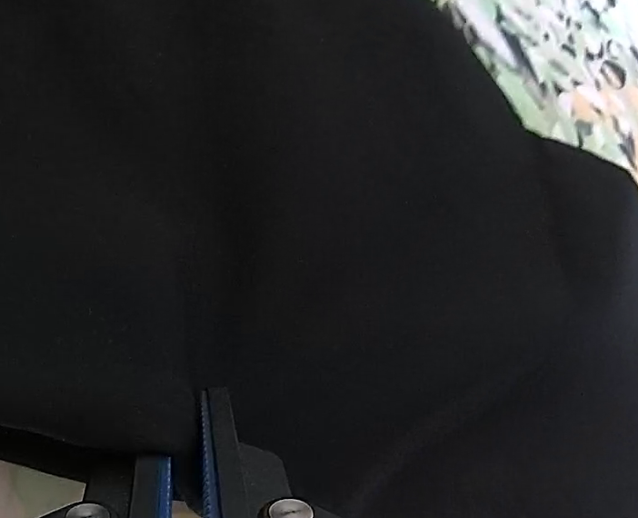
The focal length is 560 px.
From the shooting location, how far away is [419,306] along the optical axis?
0.172m

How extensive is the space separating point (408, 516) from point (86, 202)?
13.1 cm

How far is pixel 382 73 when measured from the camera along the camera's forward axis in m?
0.188

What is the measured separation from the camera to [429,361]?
0.170 meters

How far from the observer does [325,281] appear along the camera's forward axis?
0.515ft

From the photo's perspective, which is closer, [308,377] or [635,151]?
[308,377]

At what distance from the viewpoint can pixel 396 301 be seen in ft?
0.550

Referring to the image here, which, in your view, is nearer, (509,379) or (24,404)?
(24,404)

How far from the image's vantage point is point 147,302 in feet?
0.429

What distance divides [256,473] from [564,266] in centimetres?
18.4

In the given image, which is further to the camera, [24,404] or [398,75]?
[398,75]

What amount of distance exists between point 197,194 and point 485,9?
0.810 feet

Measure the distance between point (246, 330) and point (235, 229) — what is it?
27 millimetres

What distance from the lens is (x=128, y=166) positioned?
0.135m

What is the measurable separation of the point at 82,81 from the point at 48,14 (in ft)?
0.076

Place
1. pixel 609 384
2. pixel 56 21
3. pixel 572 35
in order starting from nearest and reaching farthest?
pixel 56 21 → pixel 609 384 → pixel 572 35

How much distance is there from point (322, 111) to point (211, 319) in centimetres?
7.2

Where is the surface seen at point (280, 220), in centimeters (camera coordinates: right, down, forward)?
(-1.1, -1.1, 15.5)

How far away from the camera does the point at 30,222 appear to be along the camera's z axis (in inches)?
4.63

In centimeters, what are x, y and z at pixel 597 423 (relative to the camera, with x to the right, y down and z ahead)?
(12.6, 6.9, 21.6)

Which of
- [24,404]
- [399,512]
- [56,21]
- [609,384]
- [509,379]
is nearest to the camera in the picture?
[24,404]

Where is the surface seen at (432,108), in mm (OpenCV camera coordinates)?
(43, -54, 199)

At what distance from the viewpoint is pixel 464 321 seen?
0.182 meters
